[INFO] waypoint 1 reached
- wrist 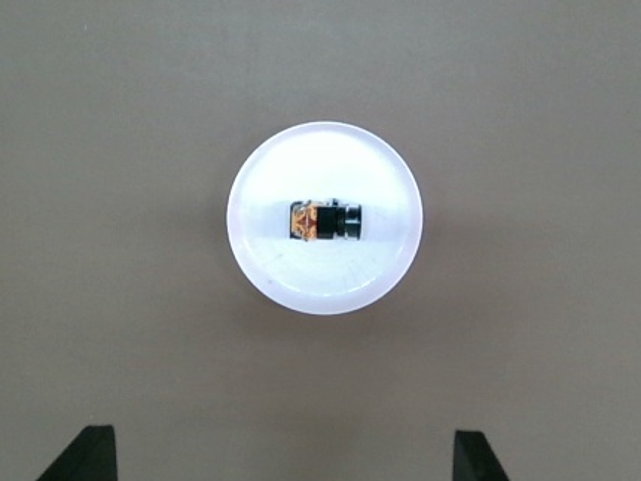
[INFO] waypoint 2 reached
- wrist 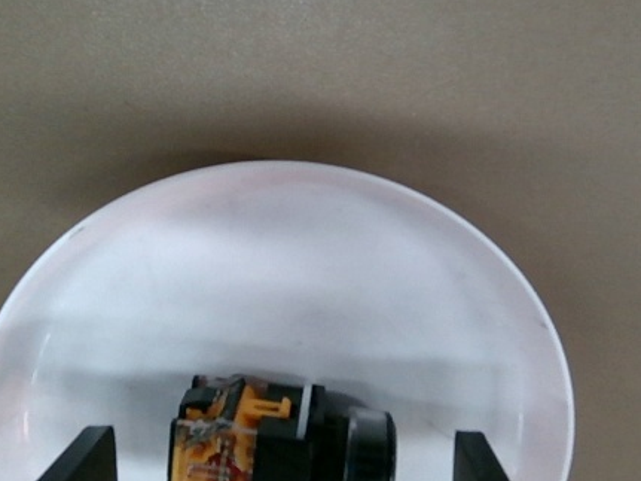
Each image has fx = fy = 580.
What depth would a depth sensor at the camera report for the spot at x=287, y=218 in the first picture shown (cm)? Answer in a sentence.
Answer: I'd say 55.8 cm.
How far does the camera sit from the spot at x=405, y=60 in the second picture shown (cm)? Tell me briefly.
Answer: Depth: 16.4 cm.
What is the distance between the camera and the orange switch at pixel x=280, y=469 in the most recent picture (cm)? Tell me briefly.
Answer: 16.7 cm.
